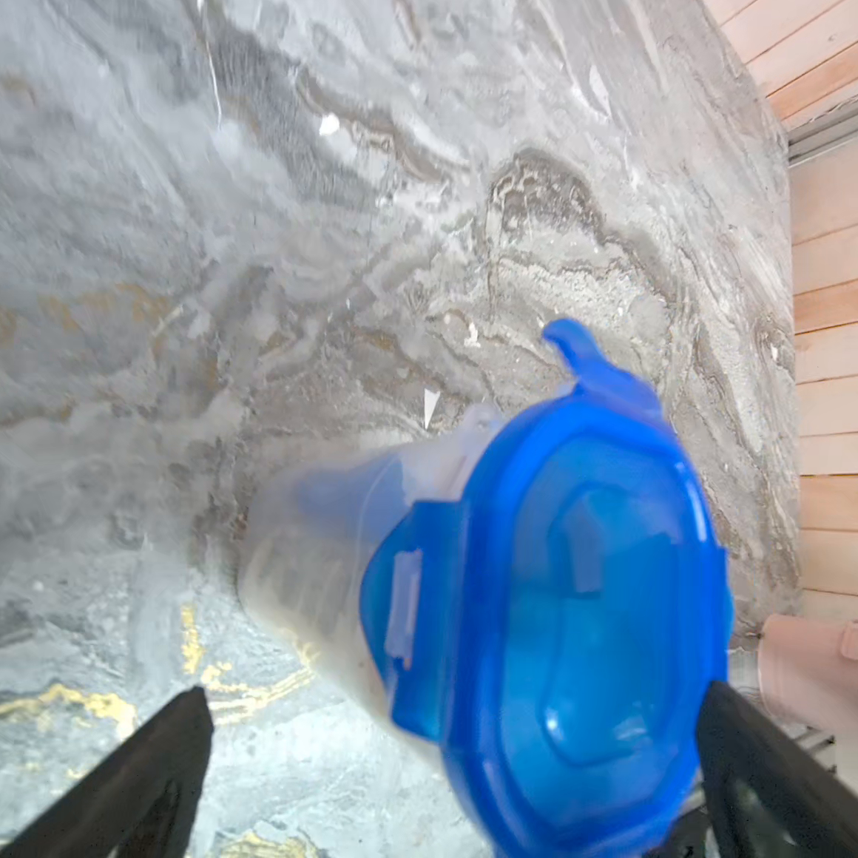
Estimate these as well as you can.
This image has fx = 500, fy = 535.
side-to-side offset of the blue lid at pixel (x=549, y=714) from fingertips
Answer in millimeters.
right 17
